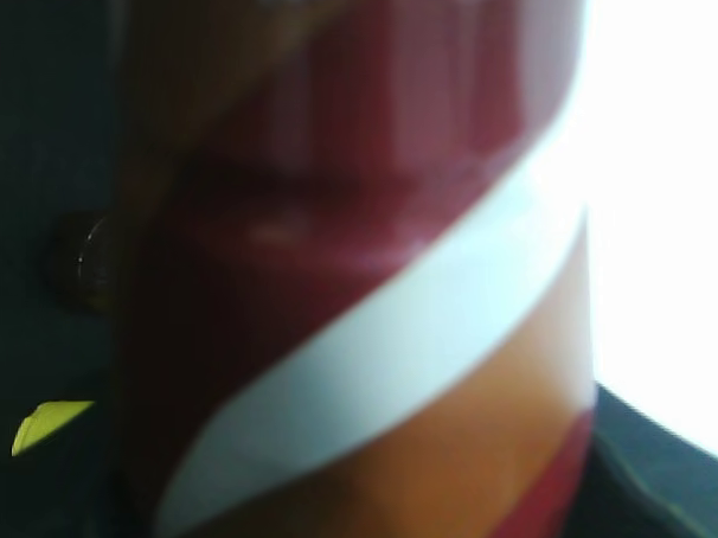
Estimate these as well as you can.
Prompt: Camera-to-spot at (78, 290) range in inches? Number only.
Response: 14.5

Prompt: Give me the depth of the spot at (18, 224). [inches] Number only.
Response: 13.6

Prompt: How far is the spot at (66, 230) from where the picture was taken in inches? Number only.
Response: 14.7

Prompt: Is the camera closer to the spot at (95, 133) than to the spot at (4, 435)?
Response: nope

